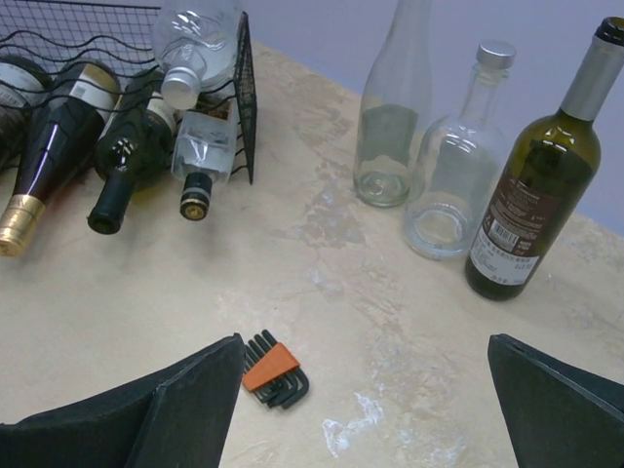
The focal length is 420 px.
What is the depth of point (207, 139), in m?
0.502
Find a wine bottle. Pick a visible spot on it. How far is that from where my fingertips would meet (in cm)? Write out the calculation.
Where the fingertips would meet: pixel (366, 343), depth ≈ 14.6 cm
Wine bottle: pixel (553, 161), depth ≈ 34.8 cm
Ahead = object depth − fingertip depth = 34.8 − 14.6 = 20.2 cm
Right of the fingertips ≈ 15.1 cm
Down from the fingertips ≈ -10.0 cm
Distance = √(ahead² + right² + down²) = √(20.2² + 15.1² + (-10.0)²) = 27.1 cm
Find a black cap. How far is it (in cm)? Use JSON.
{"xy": [619, 31], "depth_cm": 28.8}
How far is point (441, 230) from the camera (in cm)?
48.9
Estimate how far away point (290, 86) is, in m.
0.759
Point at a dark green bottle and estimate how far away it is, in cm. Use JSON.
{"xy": [134, 146], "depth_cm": 48.1}
